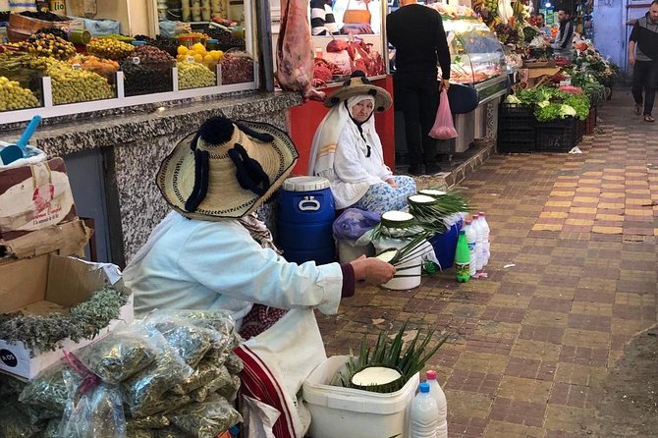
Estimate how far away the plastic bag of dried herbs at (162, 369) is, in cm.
208.2
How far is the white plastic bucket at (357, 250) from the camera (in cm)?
534.8
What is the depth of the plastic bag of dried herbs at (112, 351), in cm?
207.2
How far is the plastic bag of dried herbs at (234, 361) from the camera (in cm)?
241.0
